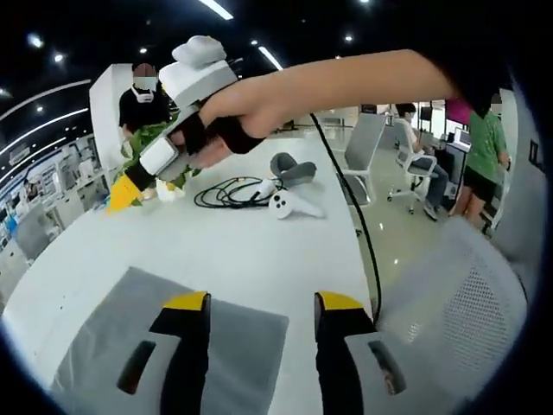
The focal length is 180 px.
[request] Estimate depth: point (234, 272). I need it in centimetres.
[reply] Close to 29.5 centimetres.
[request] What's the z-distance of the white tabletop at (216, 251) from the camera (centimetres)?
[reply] 34.6 centimetres, roughly.
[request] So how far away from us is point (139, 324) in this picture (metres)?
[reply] Around 0.188 metres.
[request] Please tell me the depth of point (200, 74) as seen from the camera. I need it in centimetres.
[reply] I'd estimate 12.5 centimetres.
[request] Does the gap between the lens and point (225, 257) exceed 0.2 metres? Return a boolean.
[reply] true
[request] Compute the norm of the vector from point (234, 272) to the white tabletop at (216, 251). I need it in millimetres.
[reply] My estimate is 74 millimetres.
